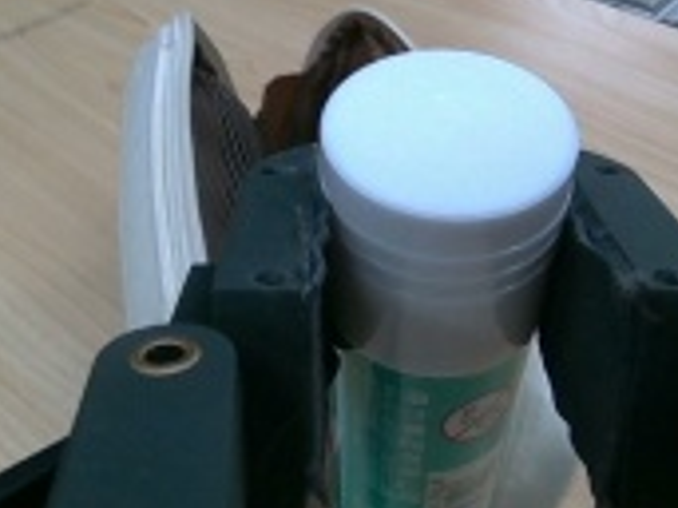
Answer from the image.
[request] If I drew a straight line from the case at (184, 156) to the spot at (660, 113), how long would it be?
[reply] 28.9 cm
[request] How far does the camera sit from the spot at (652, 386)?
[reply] 7.6 cm
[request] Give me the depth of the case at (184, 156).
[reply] 22.0 cm
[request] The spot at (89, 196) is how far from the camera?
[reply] 38.4 cm
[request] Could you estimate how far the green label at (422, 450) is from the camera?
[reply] 10.2 cm
